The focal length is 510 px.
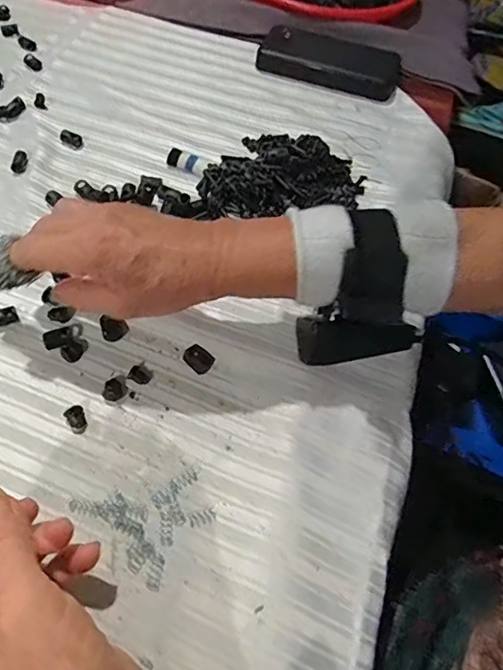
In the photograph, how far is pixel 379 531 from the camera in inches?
12.69

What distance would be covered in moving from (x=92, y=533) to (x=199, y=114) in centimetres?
40.5

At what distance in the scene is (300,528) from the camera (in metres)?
0.312

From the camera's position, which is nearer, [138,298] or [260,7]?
[138,298]

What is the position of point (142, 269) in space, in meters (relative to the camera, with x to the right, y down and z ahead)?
(-0.063, -0.038, 0.285)

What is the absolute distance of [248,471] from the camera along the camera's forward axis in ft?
1.080

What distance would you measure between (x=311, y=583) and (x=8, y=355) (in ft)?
0.781

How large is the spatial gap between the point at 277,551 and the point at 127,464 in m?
0.101

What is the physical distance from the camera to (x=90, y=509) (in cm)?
30.2

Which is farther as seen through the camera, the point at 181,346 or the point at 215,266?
the point at 181,346

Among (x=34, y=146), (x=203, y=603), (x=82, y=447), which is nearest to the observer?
(x=203, y=603)

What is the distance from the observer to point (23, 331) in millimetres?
355

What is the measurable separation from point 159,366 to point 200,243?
0.351 ft

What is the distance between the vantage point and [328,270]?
300 mm

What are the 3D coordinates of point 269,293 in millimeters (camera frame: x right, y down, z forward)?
(9, -25, 301)

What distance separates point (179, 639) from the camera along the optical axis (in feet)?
0.908

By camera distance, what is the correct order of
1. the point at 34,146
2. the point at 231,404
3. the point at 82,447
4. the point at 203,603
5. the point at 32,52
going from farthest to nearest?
the point at 32,52 → the point at 34,146 → the point at 231,404 → the point at 82,447 → the point at 203,603

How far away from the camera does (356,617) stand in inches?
11.67

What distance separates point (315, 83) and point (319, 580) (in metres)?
0.479

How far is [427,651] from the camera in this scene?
35.7cm

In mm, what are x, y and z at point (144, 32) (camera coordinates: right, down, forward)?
(-130, -365, 584)

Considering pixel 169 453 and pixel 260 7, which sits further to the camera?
pixel 260 7

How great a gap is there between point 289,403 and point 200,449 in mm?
66
